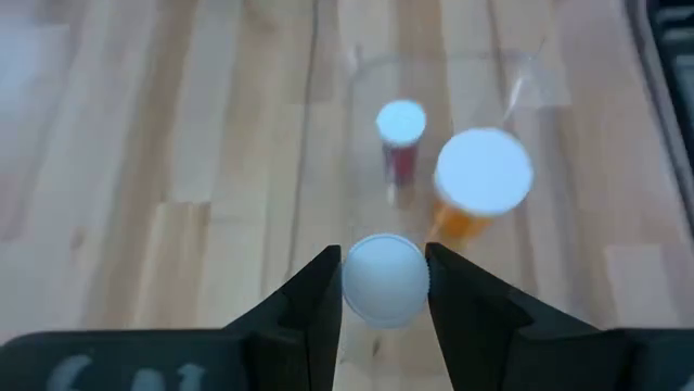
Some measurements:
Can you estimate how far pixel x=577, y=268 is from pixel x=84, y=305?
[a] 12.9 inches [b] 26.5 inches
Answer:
[a] 12.9 inches
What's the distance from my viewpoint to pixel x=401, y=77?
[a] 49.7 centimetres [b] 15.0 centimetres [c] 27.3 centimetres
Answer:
[c] 27.3 centimetres
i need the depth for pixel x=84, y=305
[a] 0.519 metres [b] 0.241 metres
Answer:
[b] 0.241 metres
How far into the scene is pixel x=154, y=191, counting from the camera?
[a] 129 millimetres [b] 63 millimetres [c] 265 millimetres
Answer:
[c] 265 millimetres
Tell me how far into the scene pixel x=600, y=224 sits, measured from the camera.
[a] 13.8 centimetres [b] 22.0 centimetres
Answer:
[b] 22.0 centimetres
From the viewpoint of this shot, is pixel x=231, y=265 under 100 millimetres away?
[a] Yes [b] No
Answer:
[b] No
